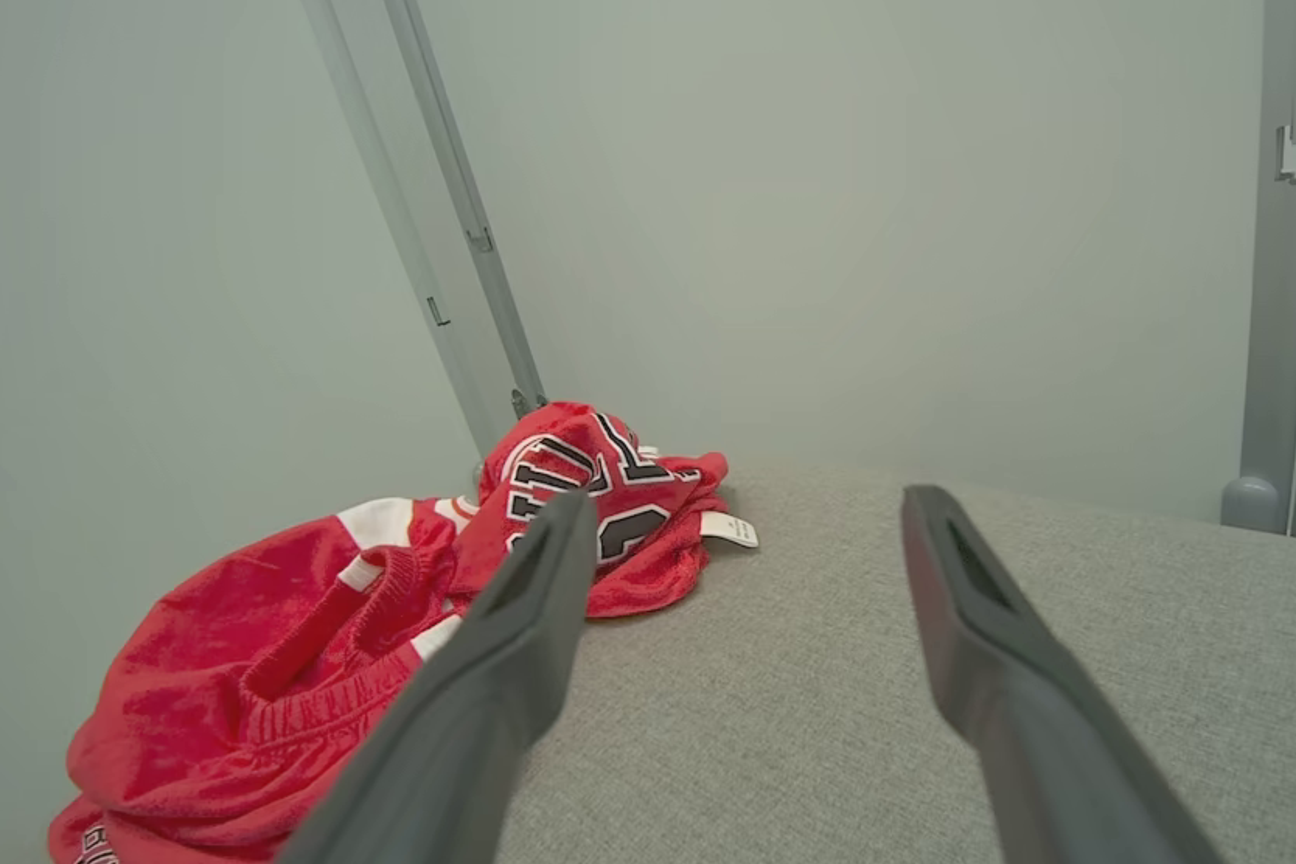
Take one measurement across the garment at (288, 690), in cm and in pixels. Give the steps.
Real size: about 31.6 cm
Edges: (53, 858), (637, 444)
Apparent size = sqrt((637 - 53)^2 + (858 - 444)^2) = 716 px
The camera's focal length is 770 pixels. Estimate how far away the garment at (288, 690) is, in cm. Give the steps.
Distance from the camera = focal length * real size / apparent size = 770 * 31.6 / 716 = 34.0 cm
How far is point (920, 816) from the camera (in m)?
0.246
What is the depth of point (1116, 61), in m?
0.545
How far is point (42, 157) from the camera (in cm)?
63.8
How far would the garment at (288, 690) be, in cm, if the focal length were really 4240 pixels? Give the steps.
Distance from the camera = focal length * real size / apparent size = 4240 * 31.6 / 716 = 187.1 cm
